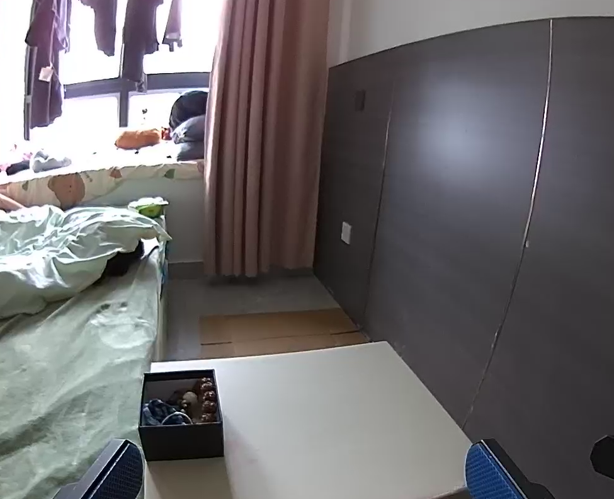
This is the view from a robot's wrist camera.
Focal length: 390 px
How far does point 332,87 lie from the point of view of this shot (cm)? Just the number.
189
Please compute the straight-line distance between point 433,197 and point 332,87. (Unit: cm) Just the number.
104
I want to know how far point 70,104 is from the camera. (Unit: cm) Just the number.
235
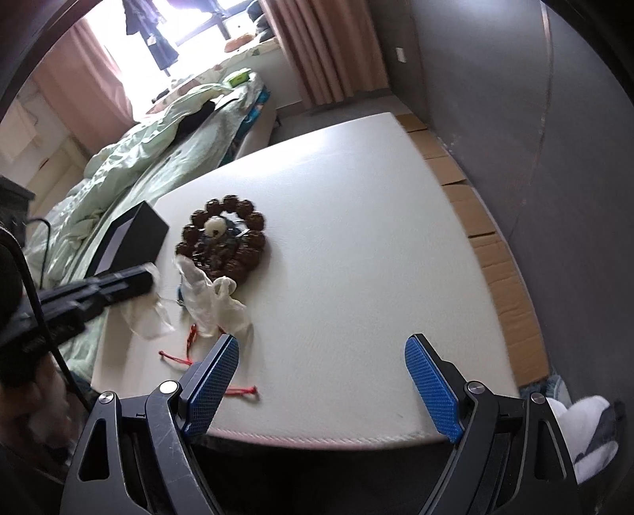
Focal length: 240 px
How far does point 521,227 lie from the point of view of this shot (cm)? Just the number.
47
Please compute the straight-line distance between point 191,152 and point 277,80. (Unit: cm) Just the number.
125
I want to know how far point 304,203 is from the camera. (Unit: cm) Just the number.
22
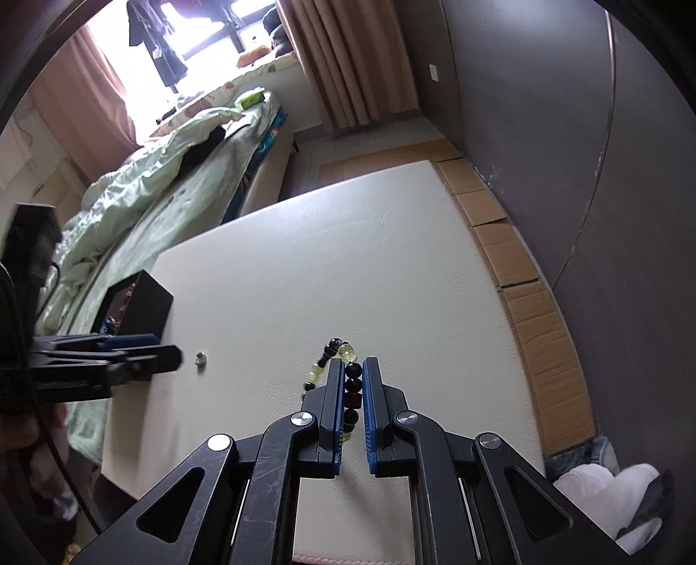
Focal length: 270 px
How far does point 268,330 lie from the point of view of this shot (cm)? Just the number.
21
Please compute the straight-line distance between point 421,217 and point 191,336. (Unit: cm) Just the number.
25
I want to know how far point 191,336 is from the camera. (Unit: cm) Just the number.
24
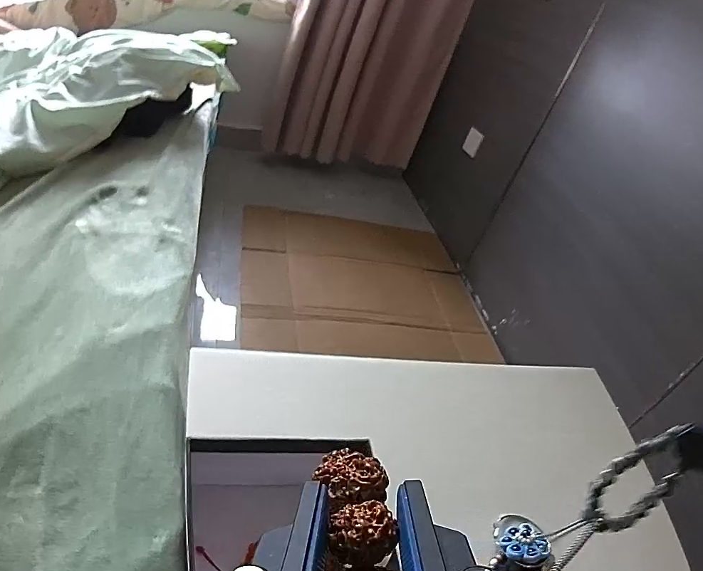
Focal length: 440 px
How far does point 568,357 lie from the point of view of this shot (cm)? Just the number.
91
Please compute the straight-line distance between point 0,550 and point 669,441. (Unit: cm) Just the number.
37
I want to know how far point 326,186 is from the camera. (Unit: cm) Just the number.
162
